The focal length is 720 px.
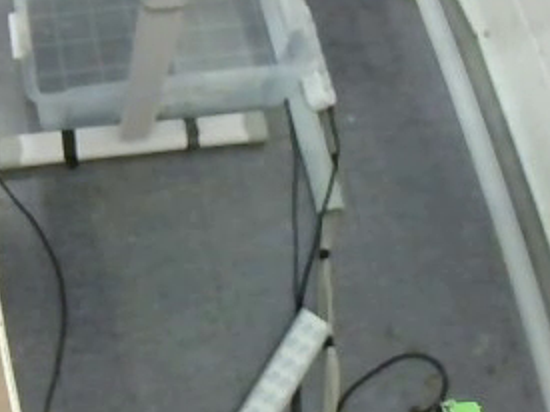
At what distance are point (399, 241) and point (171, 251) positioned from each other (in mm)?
439

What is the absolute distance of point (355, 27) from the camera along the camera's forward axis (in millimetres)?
1564

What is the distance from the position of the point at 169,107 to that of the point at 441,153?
1.864 feet

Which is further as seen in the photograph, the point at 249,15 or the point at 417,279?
the point at 249,15

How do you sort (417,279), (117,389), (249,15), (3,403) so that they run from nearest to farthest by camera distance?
(3,403), (117,389), (417,279), (249,15)

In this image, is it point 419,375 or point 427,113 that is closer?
point 419,375

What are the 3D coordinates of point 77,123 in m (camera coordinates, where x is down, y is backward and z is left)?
(-0.155, -1.306, 0.363)

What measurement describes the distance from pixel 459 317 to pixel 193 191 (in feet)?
1.84

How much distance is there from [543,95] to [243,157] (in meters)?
0.60

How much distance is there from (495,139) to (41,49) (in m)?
0.94

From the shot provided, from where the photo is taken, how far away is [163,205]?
1.30 metres

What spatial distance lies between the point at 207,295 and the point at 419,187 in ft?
1.60

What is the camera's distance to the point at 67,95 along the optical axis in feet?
4.05

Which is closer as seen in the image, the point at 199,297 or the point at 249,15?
the point at 199,297

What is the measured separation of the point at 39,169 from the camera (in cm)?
127.3

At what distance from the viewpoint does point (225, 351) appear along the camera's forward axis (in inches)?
48.59

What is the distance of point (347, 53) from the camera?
153.2 cm

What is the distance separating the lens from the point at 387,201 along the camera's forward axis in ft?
4.67

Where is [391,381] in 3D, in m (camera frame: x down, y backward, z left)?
(0.315, -1.287, -0.211)

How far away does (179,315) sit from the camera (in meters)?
1.24

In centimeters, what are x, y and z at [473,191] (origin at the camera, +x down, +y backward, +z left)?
(-3.4, -147.9, -41.0)

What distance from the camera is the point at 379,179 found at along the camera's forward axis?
4.708ft

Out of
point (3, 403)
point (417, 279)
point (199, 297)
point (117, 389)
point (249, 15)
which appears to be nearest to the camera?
point (3, 403)
